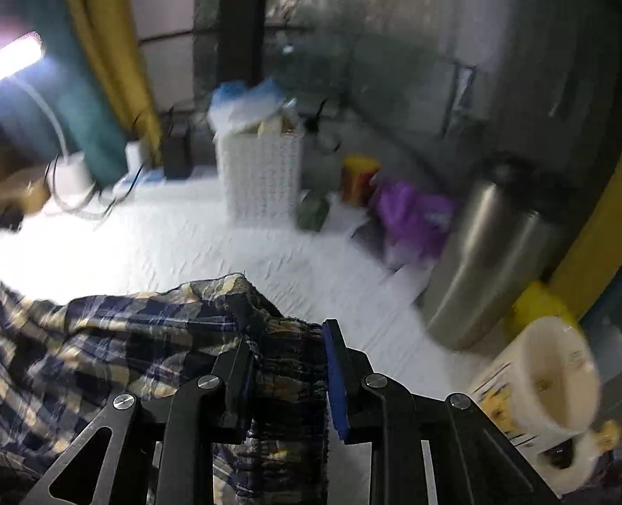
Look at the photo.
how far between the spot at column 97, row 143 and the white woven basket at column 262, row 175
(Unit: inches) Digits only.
11.4
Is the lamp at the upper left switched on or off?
Switched on
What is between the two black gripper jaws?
Dark plaid cloth
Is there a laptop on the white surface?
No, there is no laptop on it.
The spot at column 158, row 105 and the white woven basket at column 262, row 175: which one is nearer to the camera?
white woven basket at column 262, row 175
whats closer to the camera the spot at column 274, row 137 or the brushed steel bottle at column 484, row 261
brushed steel bottle at column 484, row 261
